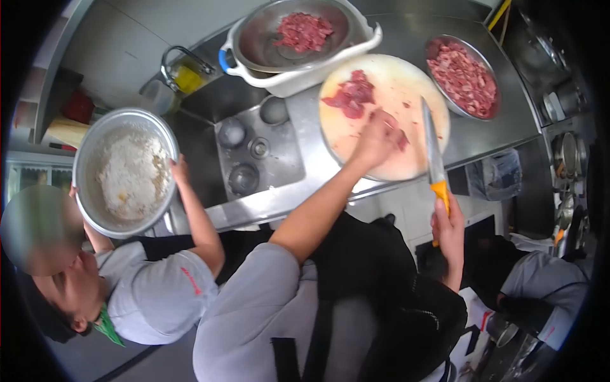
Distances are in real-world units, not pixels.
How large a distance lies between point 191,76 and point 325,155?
0.65 meters

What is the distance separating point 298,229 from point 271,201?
288 mm

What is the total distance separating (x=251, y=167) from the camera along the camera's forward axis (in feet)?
3.27

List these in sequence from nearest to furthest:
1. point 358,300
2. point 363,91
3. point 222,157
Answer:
point 358,300
point 363,91
point 222,157

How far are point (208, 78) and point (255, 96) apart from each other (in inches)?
14.56

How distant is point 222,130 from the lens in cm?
101.5

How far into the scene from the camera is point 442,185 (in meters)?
0.33

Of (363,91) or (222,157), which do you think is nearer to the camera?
(363,91)

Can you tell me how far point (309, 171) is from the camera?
0.59 meters

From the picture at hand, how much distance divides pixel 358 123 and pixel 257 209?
39.8 centimetres

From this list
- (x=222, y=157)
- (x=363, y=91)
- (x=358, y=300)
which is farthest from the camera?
(x=222, y=157)

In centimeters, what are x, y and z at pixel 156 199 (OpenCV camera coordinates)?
(-59.8, 4.1, 62.4)

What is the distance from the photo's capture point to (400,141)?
1.249 feet

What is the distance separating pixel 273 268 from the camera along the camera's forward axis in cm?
27.0

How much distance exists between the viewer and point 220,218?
66.7cm

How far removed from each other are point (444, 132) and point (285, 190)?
49.8 cm

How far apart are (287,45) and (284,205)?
0.53 meters

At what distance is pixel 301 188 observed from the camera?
1.962ft

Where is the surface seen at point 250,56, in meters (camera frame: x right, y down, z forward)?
(-0.162, -0.399, 0.472)

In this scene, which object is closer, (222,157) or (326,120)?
(326,120)

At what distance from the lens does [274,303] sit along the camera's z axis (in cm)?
19.2

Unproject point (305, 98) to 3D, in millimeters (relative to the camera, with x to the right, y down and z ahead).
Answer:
(4, -290, 581)
